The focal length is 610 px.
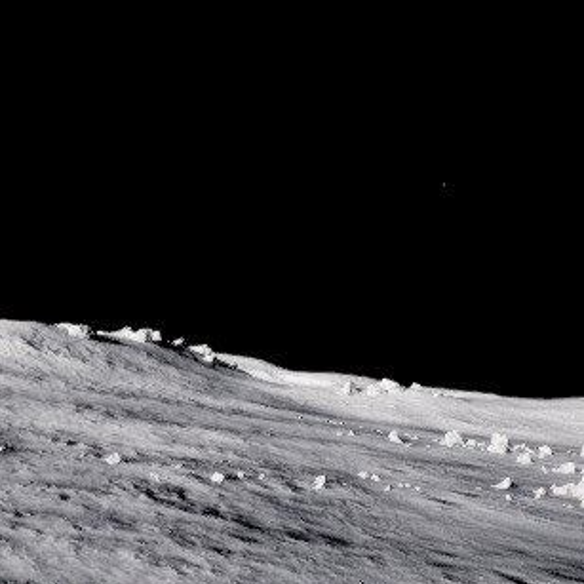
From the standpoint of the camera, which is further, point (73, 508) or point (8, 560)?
point (73, 508)

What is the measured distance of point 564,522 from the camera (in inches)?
688

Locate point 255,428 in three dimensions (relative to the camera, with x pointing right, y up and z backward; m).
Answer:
(-2.36, -9.22, -38.87)

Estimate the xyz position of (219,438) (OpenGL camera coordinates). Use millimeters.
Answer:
(-3732, -7775, -30661)

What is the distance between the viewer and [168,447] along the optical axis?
24739 mm

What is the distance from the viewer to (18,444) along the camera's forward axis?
21.8 meters

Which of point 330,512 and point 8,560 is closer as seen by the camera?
point 8,560

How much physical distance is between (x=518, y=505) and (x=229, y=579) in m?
14.8

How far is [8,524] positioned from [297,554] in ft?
17.1

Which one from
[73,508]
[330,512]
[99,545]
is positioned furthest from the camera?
[330,512]

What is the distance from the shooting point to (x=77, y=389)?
5278cm

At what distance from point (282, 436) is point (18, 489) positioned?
23.7 metres

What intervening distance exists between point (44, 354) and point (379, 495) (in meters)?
66.5

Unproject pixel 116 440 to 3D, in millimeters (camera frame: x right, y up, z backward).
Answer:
(-7514, -6546, -25535)

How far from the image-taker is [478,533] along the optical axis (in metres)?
14.2

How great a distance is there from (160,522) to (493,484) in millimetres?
18336

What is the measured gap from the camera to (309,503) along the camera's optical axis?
620 inches

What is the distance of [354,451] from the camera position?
32787 mm

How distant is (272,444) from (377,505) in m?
15.1

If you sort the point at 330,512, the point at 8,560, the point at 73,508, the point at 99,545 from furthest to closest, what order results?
the point at 330,512 → the point at 73,508 → the point at 99,545 → the point at 8,560

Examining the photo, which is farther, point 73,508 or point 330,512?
point 330,512

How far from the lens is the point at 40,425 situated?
90.4 ft

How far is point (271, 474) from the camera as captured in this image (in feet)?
66.9
